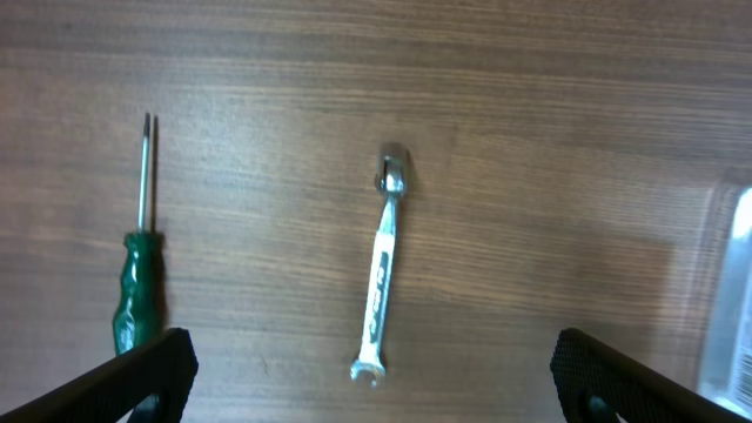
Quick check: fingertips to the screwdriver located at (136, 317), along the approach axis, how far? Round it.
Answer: 3 inches
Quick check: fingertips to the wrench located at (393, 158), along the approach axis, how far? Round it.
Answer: 5 inches
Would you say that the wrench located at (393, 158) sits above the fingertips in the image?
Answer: yes
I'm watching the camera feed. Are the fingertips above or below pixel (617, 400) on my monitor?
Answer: above
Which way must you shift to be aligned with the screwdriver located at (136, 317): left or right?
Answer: left
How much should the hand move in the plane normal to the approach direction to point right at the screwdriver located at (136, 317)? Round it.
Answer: 5 inches to the left, 3 inches down
